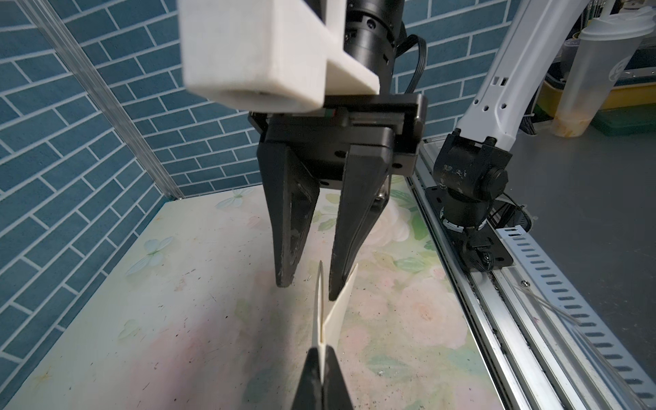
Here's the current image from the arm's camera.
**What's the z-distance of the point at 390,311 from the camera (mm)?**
339 mm.

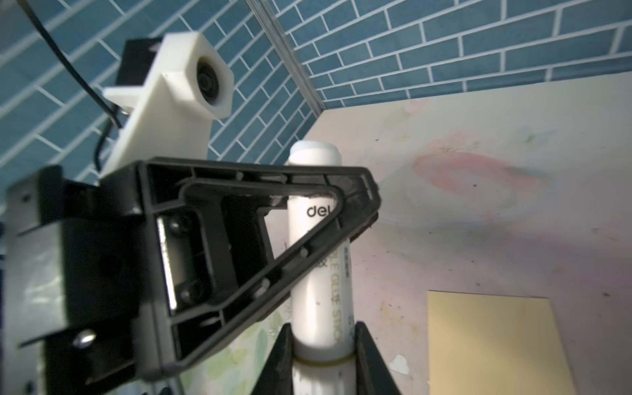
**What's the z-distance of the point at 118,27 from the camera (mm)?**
427 mm.

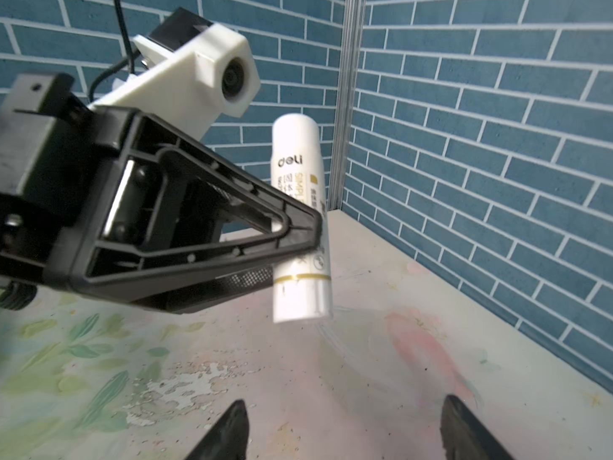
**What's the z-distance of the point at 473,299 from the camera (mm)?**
548 mm.

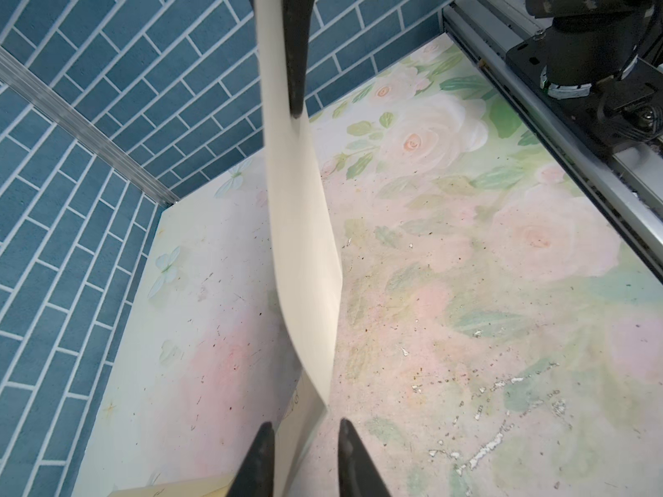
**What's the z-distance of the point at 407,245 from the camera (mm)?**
332 mm.

